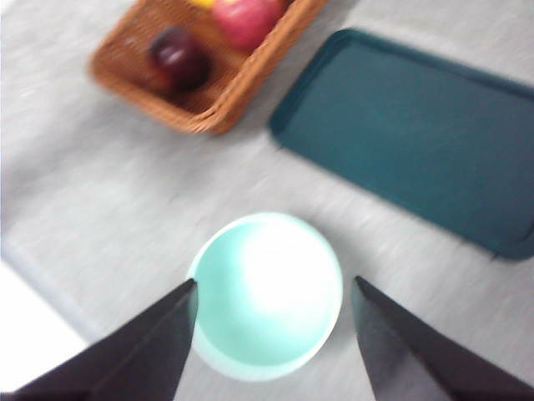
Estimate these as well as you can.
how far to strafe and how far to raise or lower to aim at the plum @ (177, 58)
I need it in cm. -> Left 10.0 centimetres, then up 6.7 centimetres
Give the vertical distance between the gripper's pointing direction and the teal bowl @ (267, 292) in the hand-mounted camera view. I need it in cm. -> Down 11.7 centimetres
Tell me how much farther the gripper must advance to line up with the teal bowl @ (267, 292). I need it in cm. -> 16.5 centimetres
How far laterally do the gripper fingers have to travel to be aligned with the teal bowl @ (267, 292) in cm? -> Left 0.6 centimetres
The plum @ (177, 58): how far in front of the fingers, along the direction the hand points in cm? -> 31.3 centimetres
